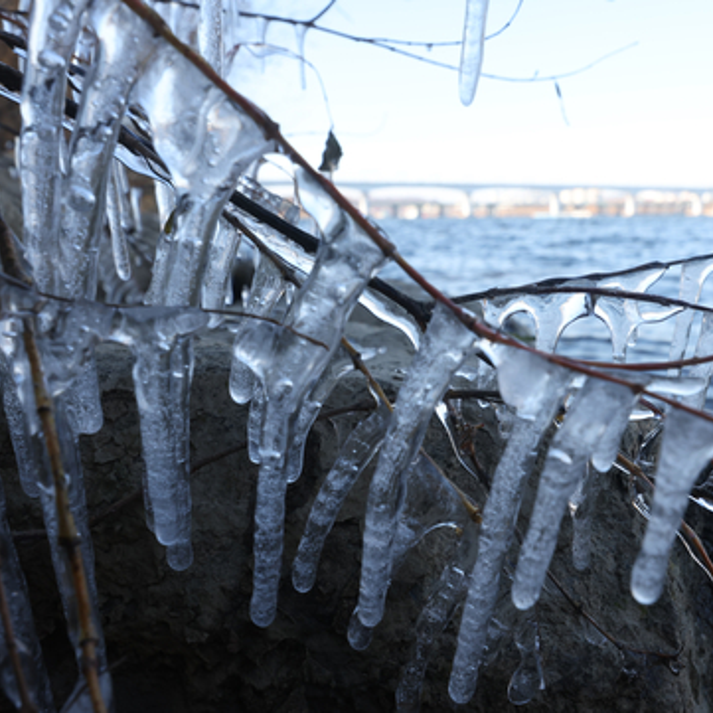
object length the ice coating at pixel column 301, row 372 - 24 centimetres
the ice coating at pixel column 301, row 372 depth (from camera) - 50 centimetres
